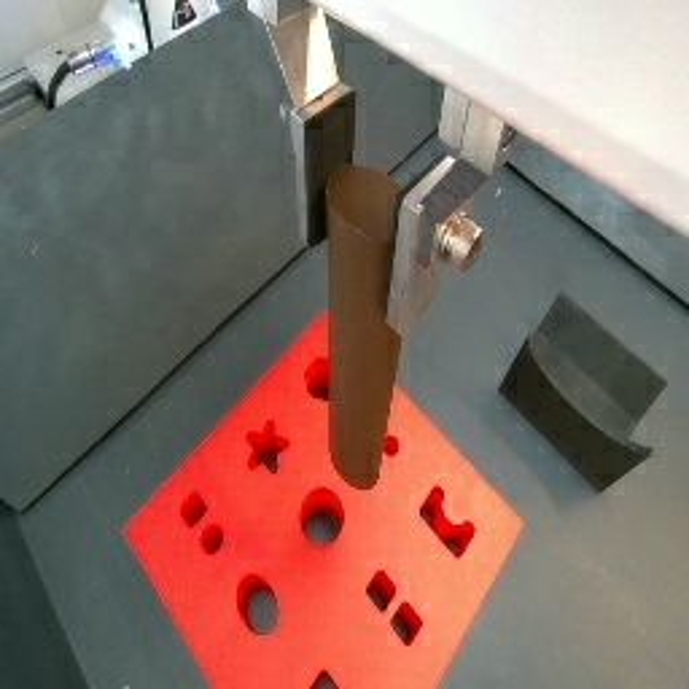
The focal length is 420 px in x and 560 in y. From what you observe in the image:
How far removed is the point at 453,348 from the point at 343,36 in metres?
0.304

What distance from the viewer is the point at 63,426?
38.8 cm

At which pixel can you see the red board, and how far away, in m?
[195, 510], 0.359 m

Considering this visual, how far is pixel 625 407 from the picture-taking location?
1.432 ft

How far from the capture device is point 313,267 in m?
0.507

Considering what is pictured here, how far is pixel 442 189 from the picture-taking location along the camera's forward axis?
0.117m

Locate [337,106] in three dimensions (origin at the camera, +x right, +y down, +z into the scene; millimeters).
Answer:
(0, -61, 141)

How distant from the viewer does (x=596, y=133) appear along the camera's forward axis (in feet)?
0.209

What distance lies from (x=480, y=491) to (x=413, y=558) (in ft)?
0.238

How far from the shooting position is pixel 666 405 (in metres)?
0.442

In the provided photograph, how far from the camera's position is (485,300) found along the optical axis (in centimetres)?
49.5

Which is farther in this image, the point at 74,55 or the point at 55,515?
the point at 74,55

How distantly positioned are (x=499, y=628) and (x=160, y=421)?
34.6 centimetres

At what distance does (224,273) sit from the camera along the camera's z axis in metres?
0.458

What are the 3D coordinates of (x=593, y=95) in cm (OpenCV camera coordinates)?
(3.9, -2.8, 6.3)

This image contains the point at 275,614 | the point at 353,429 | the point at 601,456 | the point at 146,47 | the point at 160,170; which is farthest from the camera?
the point at 146,47

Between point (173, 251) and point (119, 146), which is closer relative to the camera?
point (119, 146)

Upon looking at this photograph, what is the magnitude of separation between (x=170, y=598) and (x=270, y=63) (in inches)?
16.13
